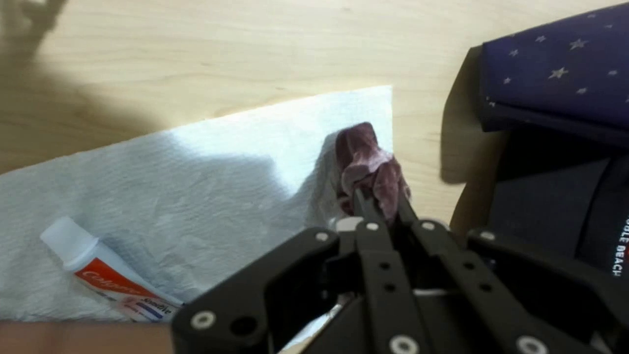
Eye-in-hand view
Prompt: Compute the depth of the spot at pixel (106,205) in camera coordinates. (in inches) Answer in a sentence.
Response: The camera sees the spot at pixel (106,205) at a depth of 7.9 inches.

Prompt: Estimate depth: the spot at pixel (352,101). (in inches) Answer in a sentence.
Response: The depth of the spot at pixel (352,101) is 8.1 inches.

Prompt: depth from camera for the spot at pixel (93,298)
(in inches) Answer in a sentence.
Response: As far as I can tell, the spot at pixel (93,298) is 8.6 inches from the camera.

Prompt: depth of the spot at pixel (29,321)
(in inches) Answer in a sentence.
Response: From the viewpoint of this photo, the spot at pixel (29,321) is 8.4 inches away.

